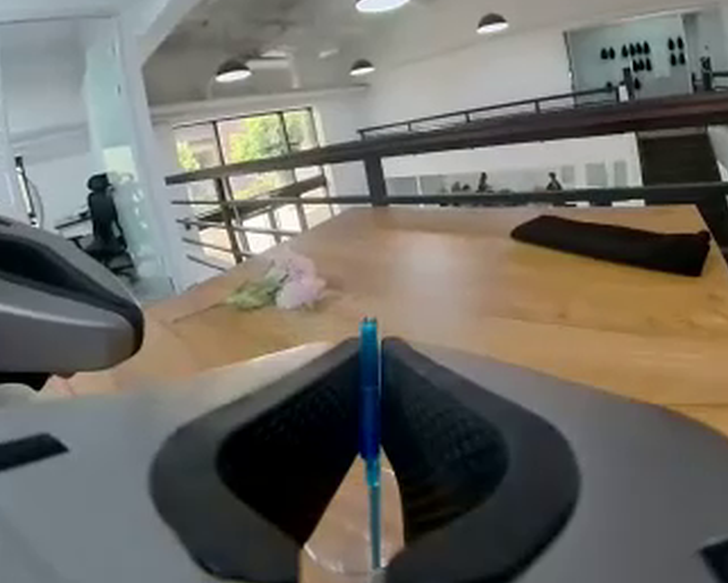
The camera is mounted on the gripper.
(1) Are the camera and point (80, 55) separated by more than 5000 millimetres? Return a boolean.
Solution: false
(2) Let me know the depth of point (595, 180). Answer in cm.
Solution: 503.1 centimetres
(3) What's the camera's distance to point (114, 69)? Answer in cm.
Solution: 190.0 centimetres
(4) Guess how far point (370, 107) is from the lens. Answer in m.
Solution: 6.469 metres
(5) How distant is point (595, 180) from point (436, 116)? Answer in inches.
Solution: 126.7 inches
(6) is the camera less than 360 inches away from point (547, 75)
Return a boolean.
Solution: true
